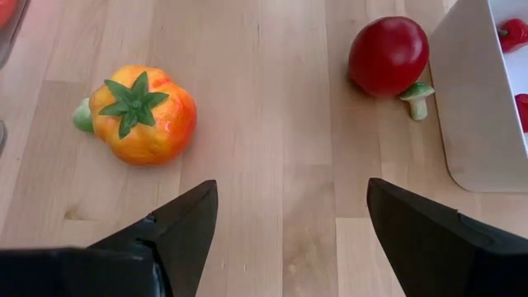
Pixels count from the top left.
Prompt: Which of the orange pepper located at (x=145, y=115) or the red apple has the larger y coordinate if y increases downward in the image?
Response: the orange pepper

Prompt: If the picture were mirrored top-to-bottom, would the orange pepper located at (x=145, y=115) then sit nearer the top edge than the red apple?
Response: yes

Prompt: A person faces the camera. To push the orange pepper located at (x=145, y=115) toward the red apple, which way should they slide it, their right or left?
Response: left

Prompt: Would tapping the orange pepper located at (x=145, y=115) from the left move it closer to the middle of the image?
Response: yes

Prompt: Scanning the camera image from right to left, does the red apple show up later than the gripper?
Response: no

